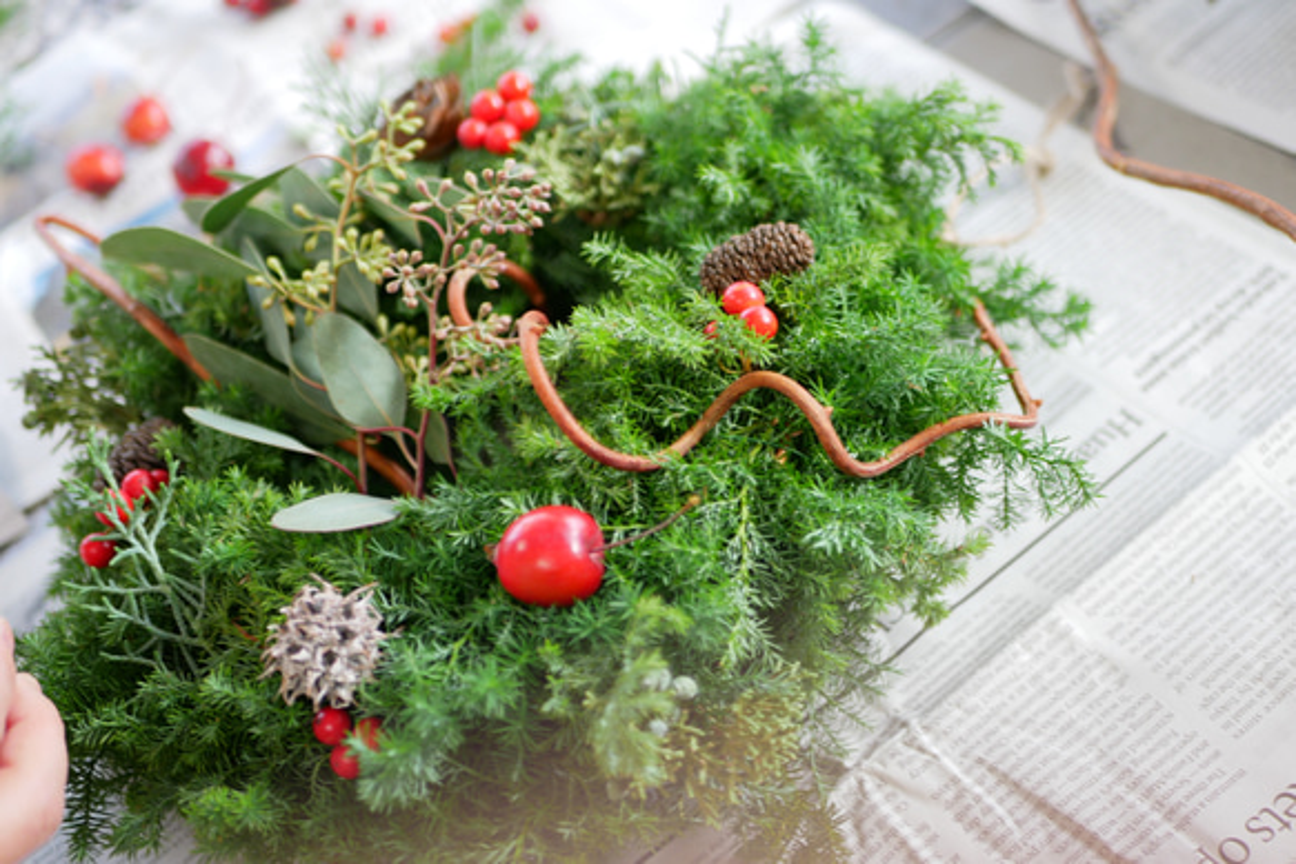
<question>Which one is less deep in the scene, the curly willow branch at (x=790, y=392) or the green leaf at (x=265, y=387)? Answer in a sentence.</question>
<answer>The curly willow branch at (x=790, y=392) and the green leaf at (x=265, y=387) differ in depth, and the closer of them is the curly willow branch.</answer>
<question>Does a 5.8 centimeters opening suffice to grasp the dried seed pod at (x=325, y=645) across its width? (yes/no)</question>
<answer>Yes</answer>
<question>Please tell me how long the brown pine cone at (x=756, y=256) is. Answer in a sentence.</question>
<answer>The longest side of the brown pine cone at (x=756, y=256) is approximately 3.3 centimeters.</answer>
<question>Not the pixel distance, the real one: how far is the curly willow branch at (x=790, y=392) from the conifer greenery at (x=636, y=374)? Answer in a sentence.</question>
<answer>The 3D distance between the curly willow branch at (x=790, y=392) and the conifer greenery at (x=636, y=374) comes to 4.5 centimeters.</answer>
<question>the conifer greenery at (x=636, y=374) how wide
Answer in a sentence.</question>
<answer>The conifer greenery at (x=636, y=374) is approximately 29.1 centimeters in width.</answer>
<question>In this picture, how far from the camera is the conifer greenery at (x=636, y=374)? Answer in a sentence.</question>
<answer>Relative to the camera, the conifer greenery at (x=636, y=374) sits at a depth of 27.8 centimeters.</answer>
